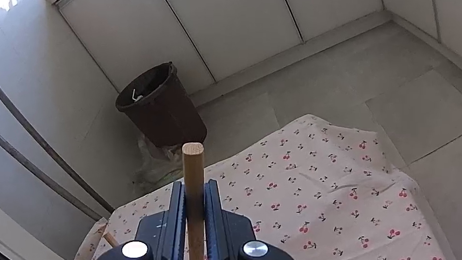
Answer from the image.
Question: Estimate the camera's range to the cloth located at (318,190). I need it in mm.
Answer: 410 mm

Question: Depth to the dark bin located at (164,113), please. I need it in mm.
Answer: 1016 mm

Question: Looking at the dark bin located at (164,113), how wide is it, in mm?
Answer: 213 mm

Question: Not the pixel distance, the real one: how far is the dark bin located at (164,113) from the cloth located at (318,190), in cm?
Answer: 68.2 cm

